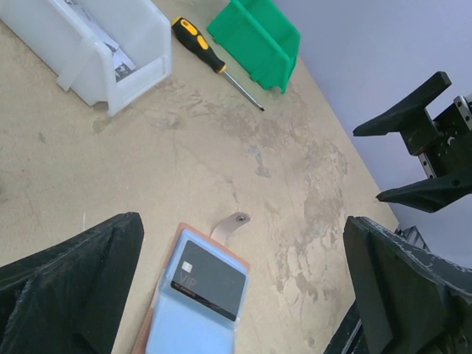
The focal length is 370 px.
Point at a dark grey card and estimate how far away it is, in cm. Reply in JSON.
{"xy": [209, 282], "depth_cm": 38.1}
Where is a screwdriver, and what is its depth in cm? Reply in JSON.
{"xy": [189, 36], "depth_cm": 54.0}
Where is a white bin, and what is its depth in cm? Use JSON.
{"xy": [22, 2], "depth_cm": 33.6}
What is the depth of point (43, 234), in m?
0.304
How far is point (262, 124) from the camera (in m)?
0.612
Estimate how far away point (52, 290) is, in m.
0.083
